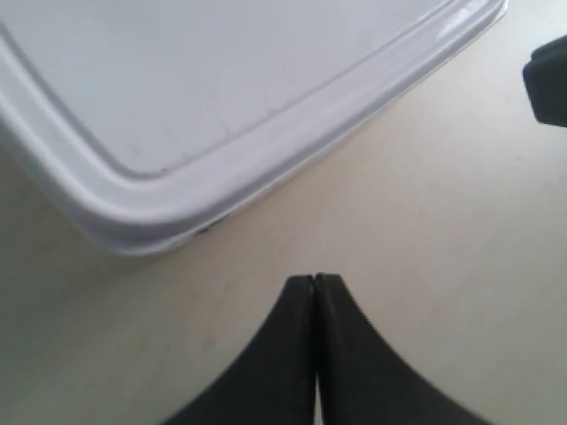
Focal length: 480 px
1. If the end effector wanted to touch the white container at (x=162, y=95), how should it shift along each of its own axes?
1.7 in left, 1.9 in up, 1.3 in forward
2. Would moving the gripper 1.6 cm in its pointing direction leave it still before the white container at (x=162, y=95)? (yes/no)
Yes
